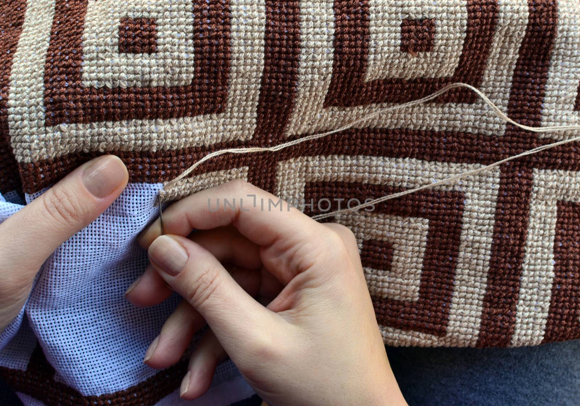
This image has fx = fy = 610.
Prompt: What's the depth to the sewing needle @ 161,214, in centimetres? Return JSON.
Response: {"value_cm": 25.2}

